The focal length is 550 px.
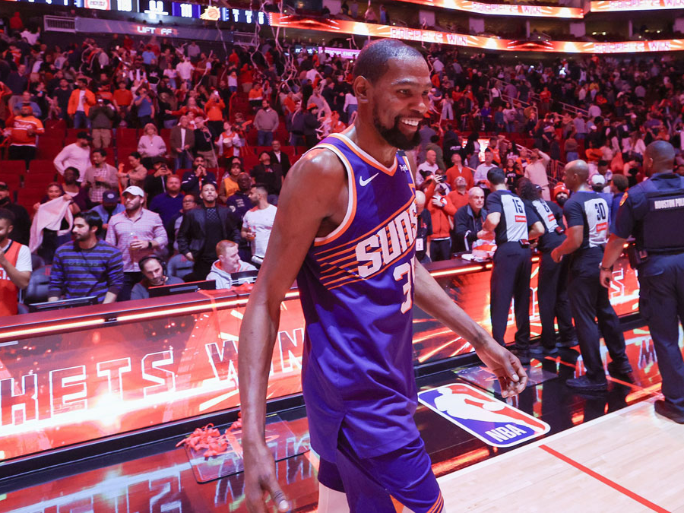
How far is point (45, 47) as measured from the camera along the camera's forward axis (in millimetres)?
13296

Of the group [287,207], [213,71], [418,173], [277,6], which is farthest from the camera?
[277,6]

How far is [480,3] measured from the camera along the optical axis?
27.8 meters

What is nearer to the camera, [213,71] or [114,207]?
[114,207]

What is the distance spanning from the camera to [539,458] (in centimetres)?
339

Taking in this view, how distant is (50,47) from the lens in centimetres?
1713

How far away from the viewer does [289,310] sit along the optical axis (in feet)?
14.0

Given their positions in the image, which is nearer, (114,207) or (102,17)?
(114,207)

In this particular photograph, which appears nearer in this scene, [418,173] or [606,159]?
[418,173]

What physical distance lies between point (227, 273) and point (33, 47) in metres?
11.1

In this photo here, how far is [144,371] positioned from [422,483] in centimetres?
280

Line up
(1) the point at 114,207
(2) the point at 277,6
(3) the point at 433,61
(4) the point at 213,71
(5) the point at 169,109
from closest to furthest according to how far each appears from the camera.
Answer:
(1) the point at 114,207 → (5) the point at 169,109 → (4) the point at 213,71 → (3) the point at 433,61 → (2) the point at 277,6

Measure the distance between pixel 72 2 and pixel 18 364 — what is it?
770 inches

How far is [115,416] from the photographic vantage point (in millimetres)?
3725

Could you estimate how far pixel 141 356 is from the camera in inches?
147

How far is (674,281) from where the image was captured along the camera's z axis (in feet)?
12.3

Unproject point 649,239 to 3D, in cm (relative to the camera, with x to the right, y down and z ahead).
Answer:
(220, -12, 380)

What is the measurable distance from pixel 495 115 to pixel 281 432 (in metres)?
12.9

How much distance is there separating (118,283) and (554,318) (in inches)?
164

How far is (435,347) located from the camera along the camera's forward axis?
16.2 feet

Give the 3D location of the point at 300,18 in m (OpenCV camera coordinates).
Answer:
(-1.68, -9.81, 22.90)

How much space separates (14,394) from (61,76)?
9.27 metres

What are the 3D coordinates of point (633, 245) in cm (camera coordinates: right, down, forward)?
(236, -9, 432)
